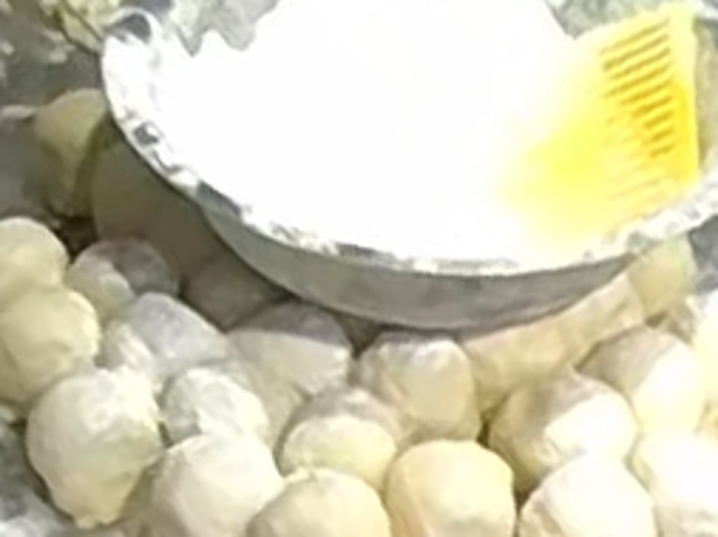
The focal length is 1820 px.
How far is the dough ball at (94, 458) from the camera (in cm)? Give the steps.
Edges: (94, 367), (94, 528)
Actual span ~ 6.7 cm
Span in the image = 528 - 367 = 161 px
Distance = focal length * actual span / span in the image = 1820 * 6.7 / 161 = 75.7 cm
